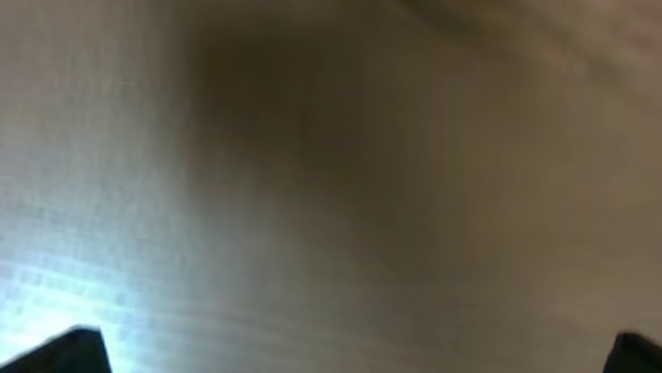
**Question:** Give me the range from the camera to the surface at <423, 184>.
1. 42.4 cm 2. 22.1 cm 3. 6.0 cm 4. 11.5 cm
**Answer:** 2

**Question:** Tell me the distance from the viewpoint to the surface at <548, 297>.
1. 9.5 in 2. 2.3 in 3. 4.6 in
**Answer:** 1

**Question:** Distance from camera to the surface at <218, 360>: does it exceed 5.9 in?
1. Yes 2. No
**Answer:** 1

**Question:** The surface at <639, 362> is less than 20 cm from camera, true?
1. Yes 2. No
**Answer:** 1

